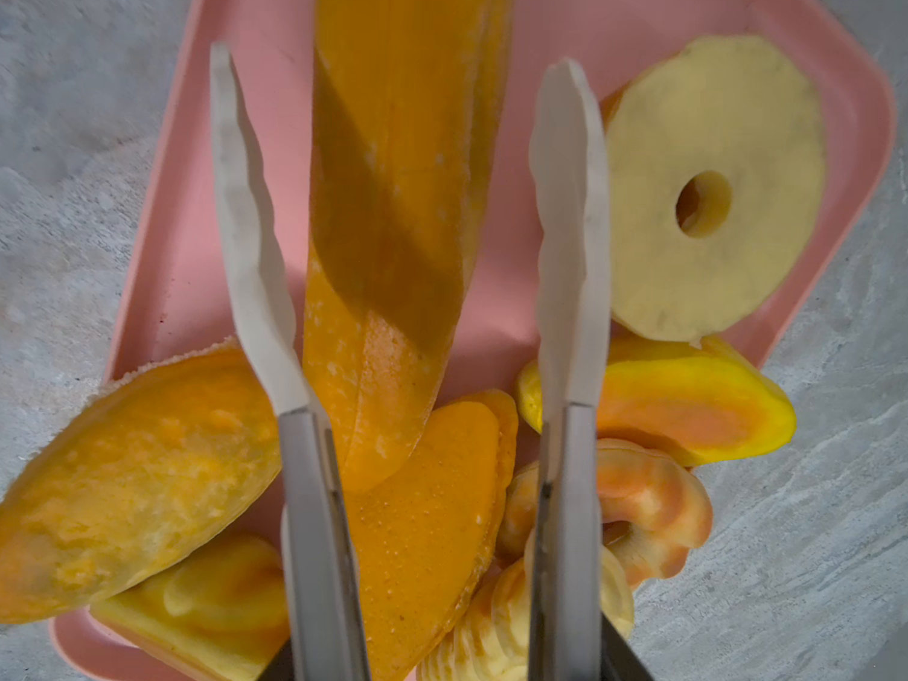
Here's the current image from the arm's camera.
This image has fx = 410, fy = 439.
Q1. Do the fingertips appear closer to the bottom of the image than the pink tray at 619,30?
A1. Yes.

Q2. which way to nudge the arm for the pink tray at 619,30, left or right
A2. Right, no doubt.

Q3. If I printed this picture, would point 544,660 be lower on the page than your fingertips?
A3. Yes.

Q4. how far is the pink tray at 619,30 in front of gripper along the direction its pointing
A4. Around 13.4 centimeters forward.

